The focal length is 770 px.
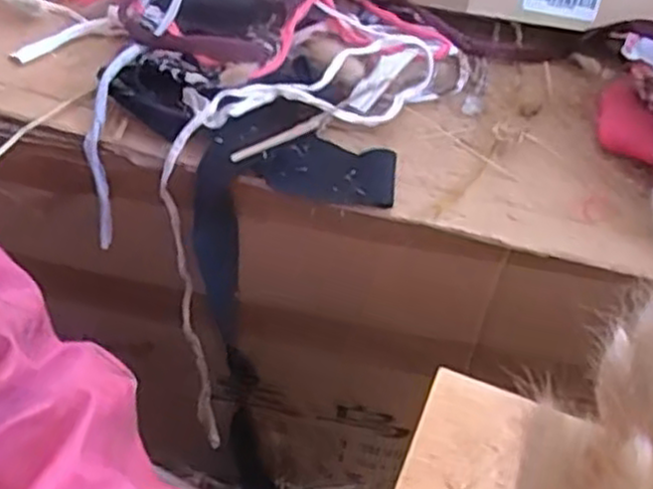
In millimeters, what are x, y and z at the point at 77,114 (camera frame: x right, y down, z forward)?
(-154, -80, 468)

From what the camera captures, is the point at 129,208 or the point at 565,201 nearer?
the point at 565,201

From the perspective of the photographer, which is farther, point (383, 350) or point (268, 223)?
point (383, 350)

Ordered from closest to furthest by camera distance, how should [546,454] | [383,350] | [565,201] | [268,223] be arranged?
1. [546,454]
2. [565,201]
3. [268,223]
4. [383,350]

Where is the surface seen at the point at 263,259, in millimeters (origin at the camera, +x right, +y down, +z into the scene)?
(-43, 10, 523)

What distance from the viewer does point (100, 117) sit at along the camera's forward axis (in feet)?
1.51

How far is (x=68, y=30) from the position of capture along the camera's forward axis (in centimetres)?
52.1

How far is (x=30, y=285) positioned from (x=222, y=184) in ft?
0.55

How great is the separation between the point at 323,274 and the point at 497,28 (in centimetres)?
20.8

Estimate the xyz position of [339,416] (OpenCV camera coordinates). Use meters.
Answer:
(0.011, 0.147, 0.665)

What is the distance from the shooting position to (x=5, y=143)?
474 millimetres

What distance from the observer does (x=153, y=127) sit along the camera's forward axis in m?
0.46

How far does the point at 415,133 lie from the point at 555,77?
116 millimetres

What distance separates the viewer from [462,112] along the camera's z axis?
1.599 feet

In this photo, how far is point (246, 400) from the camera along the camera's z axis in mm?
671

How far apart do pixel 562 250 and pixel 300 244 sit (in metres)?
0.17

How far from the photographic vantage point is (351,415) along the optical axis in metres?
0.66

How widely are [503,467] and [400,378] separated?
0.23 m

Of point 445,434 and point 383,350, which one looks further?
point 383,350

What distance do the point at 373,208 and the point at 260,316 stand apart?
18.1cm

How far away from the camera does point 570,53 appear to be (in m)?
0.52

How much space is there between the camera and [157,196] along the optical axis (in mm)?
489

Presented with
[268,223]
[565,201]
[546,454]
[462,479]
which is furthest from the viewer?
[268,223]
